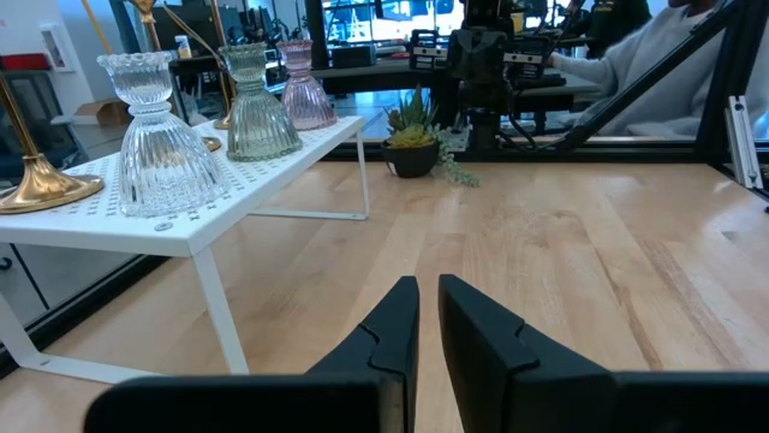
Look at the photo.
find the forward offset of the white perforated stand at column 87, row 224 from the fingertips along the approach axis
Report lengths in meters. Just the number.
0.122
How far into the scene is the gold candlestick at column 49, row 188, counting from the camera? Report lengths in meters. Just the number.
0.267
My fingers vs the gold candlestick at column 49, row 188: how far apart, left to right? Report lengths in meters.
0.245 to the left
Would lining up on the white perforated stand at column 87, row 224 mean heading right? Return a boolean.
false
